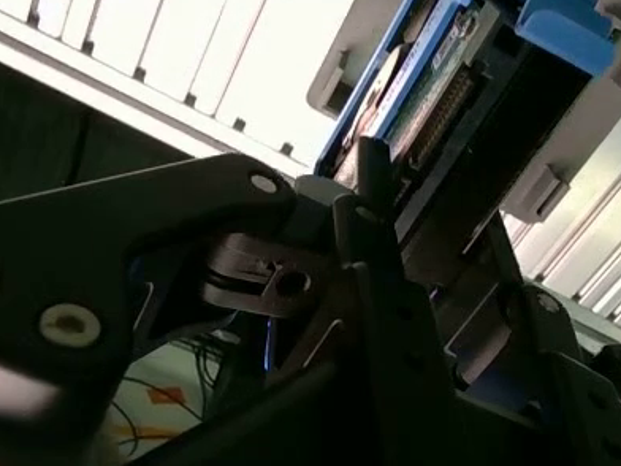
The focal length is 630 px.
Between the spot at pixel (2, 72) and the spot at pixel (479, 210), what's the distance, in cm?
About 142.6 cm, straight-line.
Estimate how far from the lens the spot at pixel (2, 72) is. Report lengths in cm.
I'd estimate 135.6 cm.
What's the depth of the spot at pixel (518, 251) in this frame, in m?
0.505 m or so.
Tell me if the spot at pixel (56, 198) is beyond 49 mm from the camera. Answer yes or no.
Yes
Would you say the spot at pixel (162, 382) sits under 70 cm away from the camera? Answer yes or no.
No
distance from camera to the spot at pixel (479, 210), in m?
I'd estimate 0.138 m.
